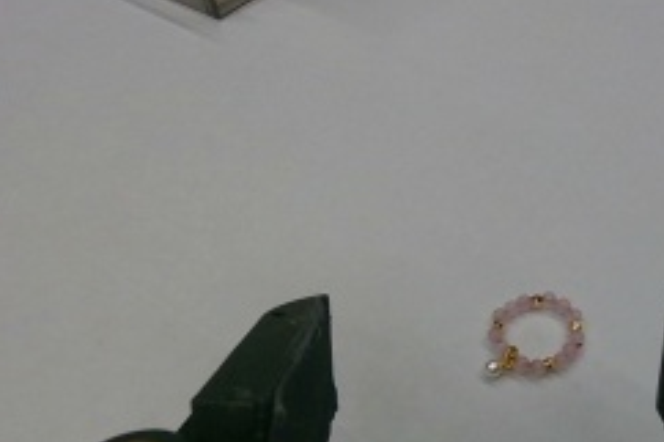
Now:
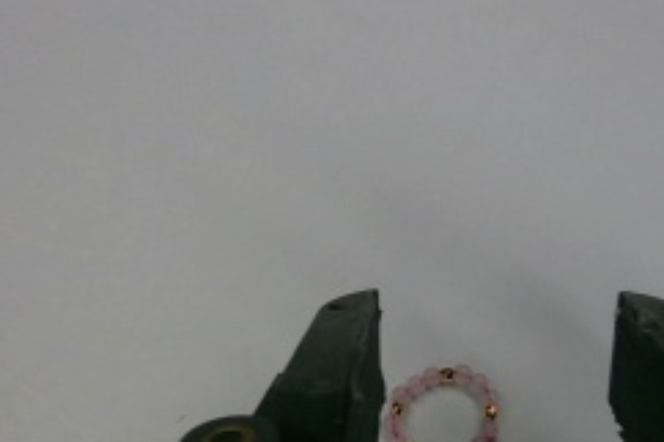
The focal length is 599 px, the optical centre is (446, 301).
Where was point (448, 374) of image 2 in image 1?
[538, 299]
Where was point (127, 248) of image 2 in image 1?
[262, 220]
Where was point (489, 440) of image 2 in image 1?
[577, 345]
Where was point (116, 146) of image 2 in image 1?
[247, 153]
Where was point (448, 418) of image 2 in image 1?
[540, 333]
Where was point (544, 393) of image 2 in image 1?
[617, 313]
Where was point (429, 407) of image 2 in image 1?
[523, 325]
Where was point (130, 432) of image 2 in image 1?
hidden
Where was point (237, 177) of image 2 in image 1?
[346, 171]
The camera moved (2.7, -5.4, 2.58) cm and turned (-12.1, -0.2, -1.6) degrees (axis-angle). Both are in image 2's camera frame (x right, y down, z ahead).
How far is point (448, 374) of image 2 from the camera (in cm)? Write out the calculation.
Match in image 1: (538, 299)
Lens distortion: small
Without the rotation = (538, 299) rotated by (12.1, 0.2, 1.6) degrees = (544, 173)
Disparity in y = 173 - 374 = -201 px
Pixels from centre = 173 - 301 = -128 px
Depth = (focal length * move down - pixels from centre * move ahead) / disparity = (599 * (-5.4) - (-128) * 2.58) / (-201) = (-3234.6 - (-330.24)) / (-201) = -2904.36 / (-201) = 14.4 cm
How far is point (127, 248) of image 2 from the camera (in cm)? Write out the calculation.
Match in image 1: (262, 220)
Lens distortion: small
Without the rotation = (262, 220) rotated by (12.1, 0.2, 1.6) degrees = (259, 80)
Disparity in y = 80 - 248 = -168 px
Pixels from centre = 80 - 301 = -221 px
Depth = (focal length * move down - pixels from centre * move ahead) / disparity = (599 * (-5.4) - (-221) * 2.58) / (-168) = (-3234.6 - (-570.18)) / (-168) = -2664.42 / (-168) = 15.9 cm
